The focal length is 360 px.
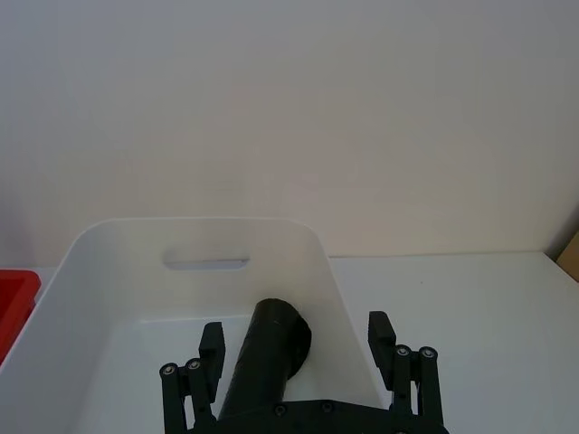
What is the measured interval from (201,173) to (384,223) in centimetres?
23.5

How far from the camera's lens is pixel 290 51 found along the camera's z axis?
31.5 cm

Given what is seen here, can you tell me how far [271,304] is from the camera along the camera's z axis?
34.4 cm

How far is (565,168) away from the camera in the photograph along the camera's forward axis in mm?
440

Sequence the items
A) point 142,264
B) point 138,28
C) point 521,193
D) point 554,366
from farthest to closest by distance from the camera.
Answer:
point 521,193 → point 554,366 → point 142,264 → point 138,28

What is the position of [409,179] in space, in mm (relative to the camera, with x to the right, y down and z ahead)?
(143, -45, 417)

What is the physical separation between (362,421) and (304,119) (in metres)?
0.293

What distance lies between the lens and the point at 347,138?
0.374 m

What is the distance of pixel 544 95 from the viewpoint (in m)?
0.376

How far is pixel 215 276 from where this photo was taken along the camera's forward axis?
34.7cm

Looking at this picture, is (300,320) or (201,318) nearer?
(300,320)

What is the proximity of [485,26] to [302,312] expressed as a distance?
31.8 centimetres

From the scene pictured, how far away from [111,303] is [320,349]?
0.634ft

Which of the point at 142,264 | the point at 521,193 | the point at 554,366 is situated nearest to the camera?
the point at 142,264

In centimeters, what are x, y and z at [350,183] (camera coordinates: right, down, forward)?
(7.2, -3.9, 40.9)

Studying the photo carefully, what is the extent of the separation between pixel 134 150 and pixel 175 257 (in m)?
0.113

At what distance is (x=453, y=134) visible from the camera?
0.389m

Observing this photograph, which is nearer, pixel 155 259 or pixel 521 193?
pixel 155 259

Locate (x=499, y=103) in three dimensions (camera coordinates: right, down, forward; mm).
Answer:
(225, -121, 374)

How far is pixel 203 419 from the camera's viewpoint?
0.119m

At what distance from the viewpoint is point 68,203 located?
14.46 inches

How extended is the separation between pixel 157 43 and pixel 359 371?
296 millimetres

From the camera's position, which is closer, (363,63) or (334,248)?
(363,63)
